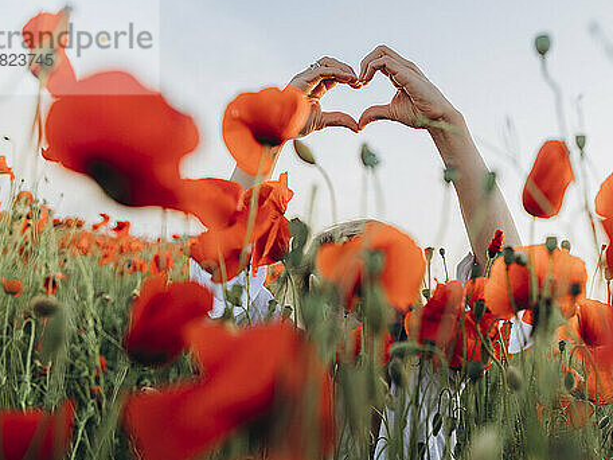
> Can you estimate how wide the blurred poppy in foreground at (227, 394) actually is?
around 70 millimeters
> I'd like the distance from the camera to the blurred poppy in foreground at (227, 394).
around 359 millimeters
